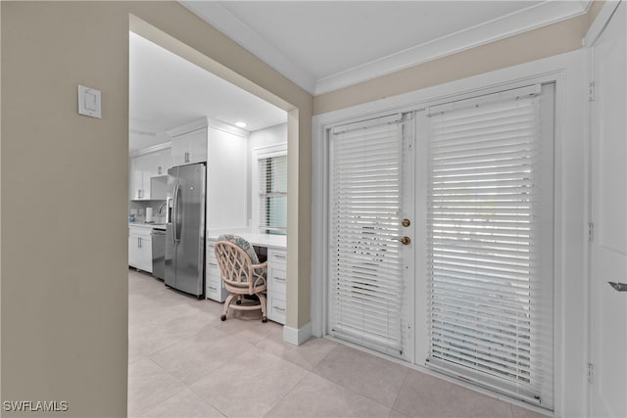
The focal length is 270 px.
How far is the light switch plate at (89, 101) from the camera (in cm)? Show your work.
Endpoints: (89, 87), (89, 116)
Physical size: about 12.2 cm
Apparent size = 116 - 87 = 29 px
Distance from the camera = focal length * physical size / apparent size = 270 * 12.2 / 29 = 113.6 cm
